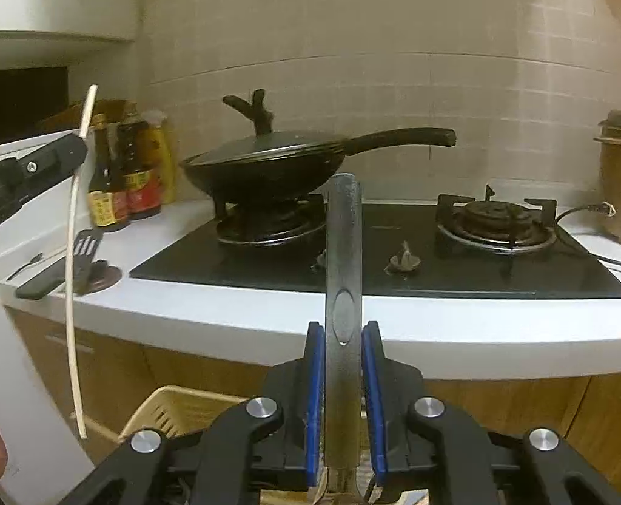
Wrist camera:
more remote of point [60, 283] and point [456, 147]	point [456, 147]
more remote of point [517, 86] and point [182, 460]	point [517, 86]
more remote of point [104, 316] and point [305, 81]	point [305, 81]
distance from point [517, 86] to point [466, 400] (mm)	726
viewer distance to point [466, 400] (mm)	375
